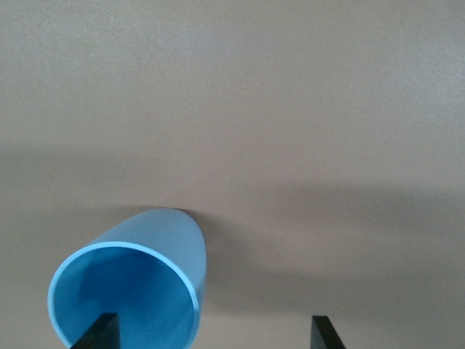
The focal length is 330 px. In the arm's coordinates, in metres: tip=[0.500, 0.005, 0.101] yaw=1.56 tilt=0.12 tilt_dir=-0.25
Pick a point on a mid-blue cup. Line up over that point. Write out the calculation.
Mid-blue cup: at (129, 294)
Going straight down, the gripper lands at: (228, 246)
Gap right in the image ~ -0.068 m
Gap up in the image ~ -0.018 m
Image right, in the arm's axes = (cos(yaw), sin(yaw)) = (cos(1.56), sin(1.56)) = (0.011, 1.000)
Image up, in the arm's axes = (-sin(yaw), cos(yaw)) = (-1.000, 0.011)
Move = gap right * image right + gap up * image up = -0.068 * (0.011, 1.000) + (-0.018) * (-1.000, 0.011) = (0.017, -0.068) m
New position = tip + move = (0.500, 0.005) + (0.017, -0.068) = (0.517, -0.063) m
Length of the move = sqrt(0.017**2 + (-0.068)**2) = 0.070 m
Lined up before the move (within 0.02 m)? 0.070 >= 0.02, so no
